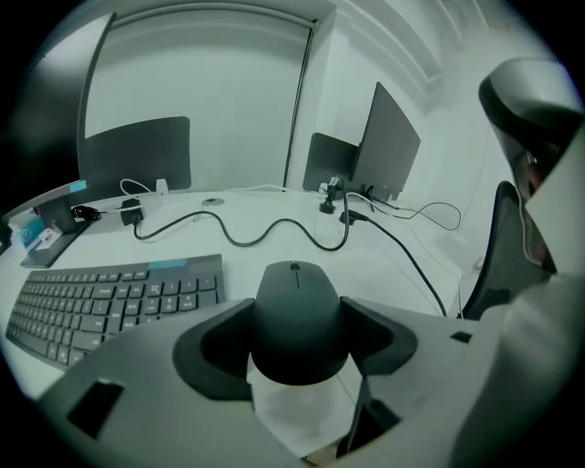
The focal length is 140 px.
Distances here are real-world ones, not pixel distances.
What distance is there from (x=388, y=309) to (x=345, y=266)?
0.488 feet

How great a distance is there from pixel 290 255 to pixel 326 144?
1.584 feet

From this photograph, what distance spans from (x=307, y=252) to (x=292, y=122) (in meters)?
0.721

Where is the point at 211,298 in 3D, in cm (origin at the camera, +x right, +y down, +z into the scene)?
(-7.9, 6.3, 11.1)

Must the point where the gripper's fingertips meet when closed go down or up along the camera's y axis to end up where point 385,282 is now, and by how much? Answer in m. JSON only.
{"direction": "down", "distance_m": 0.029}

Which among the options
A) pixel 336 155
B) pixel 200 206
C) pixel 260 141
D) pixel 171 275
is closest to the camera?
pixel 171 275

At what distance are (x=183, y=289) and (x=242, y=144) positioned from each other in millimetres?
704

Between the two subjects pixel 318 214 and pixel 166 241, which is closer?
pixel 166 241

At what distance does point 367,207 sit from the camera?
1.863ft

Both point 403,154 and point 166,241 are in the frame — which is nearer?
point 166,241

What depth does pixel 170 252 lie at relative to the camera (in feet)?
0.556

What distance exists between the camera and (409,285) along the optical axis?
19.1 centimetres

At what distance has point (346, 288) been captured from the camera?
177 mm

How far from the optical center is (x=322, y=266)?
20.8 centimetres

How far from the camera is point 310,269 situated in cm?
12.8

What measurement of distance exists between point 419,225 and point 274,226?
2.163 ft

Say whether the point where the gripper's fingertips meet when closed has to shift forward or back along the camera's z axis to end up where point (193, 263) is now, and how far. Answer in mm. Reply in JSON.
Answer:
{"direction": "forward", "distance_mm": 26}

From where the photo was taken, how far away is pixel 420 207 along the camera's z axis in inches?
32.67

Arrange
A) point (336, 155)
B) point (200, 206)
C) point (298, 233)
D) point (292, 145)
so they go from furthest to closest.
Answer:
point (292, 145), point (336, 155), point (200, 206), point (298, 233)

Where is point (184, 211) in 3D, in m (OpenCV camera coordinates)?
(-0.274, -0.051, 0.285)

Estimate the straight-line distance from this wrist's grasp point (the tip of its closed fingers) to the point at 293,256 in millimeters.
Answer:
110

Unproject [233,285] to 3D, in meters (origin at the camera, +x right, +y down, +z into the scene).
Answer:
(-0.075, 0.065, 0.152)

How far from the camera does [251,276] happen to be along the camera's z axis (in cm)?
17.0

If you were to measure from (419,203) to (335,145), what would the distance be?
87.2 centimetres

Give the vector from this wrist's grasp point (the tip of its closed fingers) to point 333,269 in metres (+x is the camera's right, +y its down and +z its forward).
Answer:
(0.051, 0.004, 0.097)

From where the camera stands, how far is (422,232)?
0.443m

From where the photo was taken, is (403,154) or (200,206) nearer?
(200,206)
